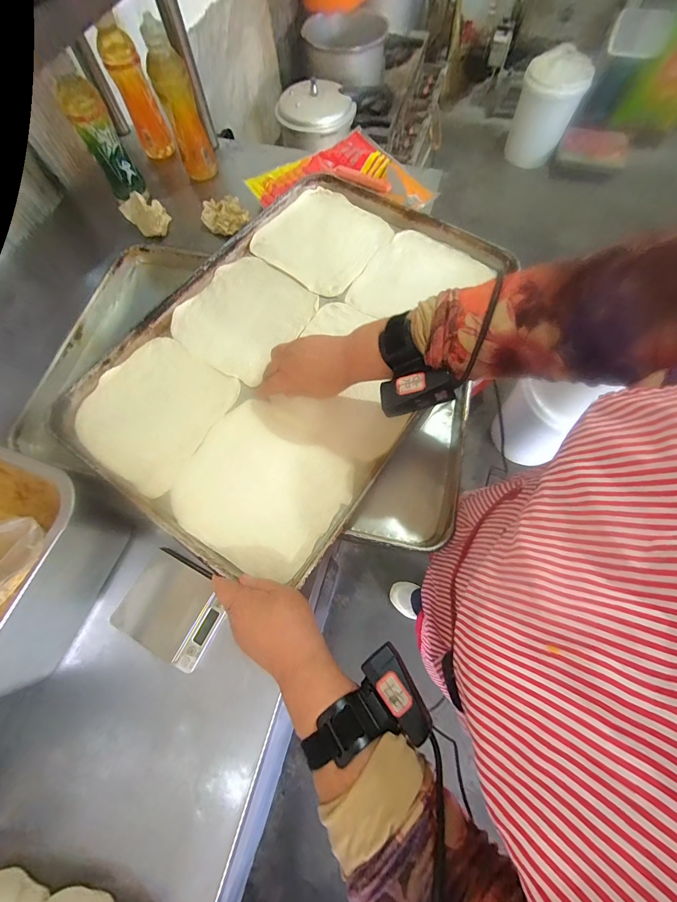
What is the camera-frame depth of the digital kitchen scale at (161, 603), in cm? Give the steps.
Edges: (203, 568), (148, 651)
True span parallel to the image plane ≈ 12.6 cm
Span in pixels = sqrt((203 - 148)^2 + (651 - 568)^2) = 100 px
Focal length ≈ 350 px
Depth = focal length * true span / span in pixels = 350 * 12.6 / 100 = 44.1 cm
